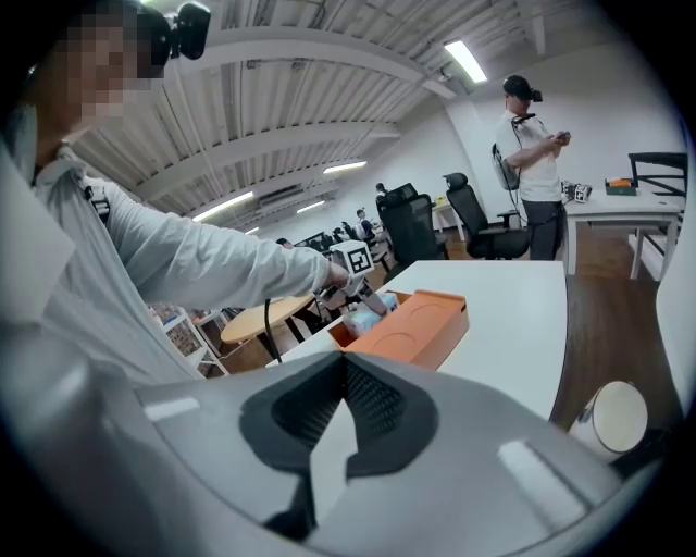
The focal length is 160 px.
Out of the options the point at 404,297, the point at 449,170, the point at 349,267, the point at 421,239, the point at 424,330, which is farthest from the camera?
the point at 449,170

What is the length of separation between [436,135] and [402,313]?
15.024 feet

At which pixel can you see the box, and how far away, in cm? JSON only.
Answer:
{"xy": [419, 326], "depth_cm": 30.0}

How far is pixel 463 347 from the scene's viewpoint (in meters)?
0.283

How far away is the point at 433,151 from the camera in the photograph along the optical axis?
10.169 feet

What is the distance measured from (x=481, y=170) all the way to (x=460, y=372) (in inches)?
161.01

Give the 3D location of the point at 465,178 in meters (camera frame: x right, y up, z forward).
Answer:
(1.239, 1.017, 1.361)

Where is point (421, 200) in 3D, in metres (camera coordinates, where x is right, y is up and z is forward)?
(0.678, 0.694, 1.371)

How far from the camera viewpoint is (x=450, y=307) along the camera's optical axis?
0.306 meters

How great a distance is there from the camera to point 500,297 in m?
0.338

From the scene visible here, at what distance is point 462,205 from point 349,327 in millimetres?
1623

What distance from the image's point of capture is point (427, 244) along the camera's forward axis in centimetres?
140.1

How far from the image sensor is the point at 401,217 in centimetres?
146.9

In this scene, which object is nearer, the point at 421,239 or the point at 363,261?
the point at 363,261

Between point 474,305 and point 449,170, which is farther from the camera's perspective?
point 449,170

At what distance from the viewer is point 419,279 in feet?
2.097

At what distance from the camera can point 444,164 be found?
10.106 feet

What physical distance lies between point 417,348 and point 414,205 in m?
1.469
